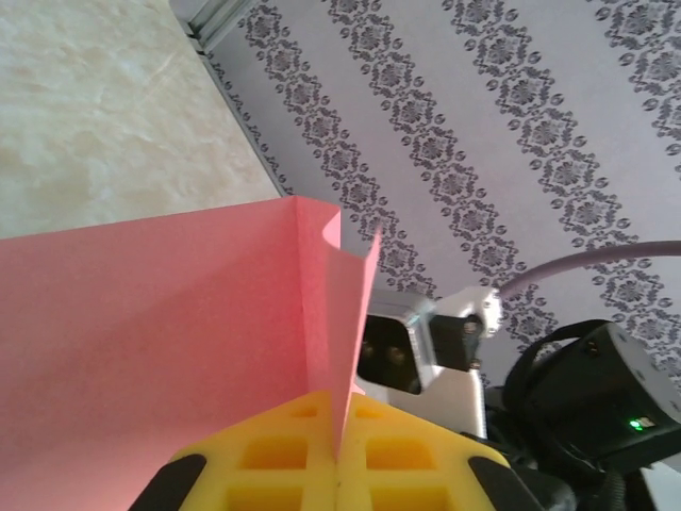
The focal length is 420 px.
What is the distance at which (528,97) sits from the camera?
1.720ft

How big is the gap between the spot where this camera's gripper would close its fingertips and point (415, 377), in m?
0.082

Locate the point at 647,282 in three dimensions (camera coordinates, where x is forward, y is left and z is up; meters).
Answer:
(0.530, -0.402, -0.030)

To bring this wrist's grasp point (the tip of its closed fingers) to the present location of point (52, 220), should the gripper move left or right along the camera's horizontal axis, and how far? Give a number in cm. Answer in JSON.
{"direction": "left", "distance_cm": 22.3}

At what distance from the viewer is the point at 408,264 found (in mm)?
649

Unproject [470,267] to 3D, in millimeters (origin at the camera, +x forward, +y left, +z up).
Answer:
(613, -201, -13)

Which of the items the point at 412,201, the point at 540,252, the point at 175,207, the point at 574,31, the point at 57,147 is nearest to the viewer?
the point at 57,147

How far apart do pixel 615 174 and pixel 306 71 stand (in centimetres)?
44.3

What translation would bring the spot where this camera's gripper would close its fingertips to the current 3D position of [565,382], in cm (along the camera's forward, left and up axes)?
(10.6, -11.1, -2.5)

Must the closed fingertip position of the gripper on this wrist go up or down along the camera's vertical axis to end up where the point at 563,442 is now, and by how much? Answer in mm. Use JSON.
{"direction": "down", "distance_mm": 57}

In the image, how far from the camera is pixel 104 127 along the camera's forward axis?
0.406 m

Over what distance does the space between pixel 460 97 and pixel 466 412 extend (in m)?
0.464

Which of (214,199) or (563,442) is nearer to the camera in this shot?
(563,442)

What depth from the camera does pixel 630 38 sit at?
46.9cm

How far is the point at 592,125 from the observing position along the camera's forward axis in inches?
19.89

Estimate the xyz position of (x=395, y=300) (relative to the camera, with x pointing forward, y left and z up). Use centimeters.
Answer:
(17.0, -2.5, -1.7)

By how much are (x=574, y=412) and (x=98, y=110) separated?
461 mm

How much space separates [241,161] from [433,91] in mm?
278

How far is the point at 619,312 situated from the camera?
0.551 m

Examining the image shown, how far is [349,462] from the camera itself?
6.2cm

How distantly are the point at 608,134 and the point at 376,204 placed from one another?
31.0 cm

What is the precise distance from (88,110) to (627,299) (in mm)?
668

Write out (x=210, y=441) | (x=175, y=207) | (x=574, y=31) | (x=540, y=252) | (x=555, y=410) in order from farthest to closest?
(x=540, y=252)
(x=574, y=31)
(x=175, y=207)
(x=555, y=410)
(x=210, y=441)

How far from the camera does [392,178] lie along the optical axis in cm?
62.3

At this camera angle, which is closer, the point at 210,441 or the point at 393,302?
the point at 210,441

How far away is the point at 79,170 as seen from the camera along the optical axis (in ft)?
1.195

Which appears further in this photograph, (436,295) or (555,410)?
(436,295)
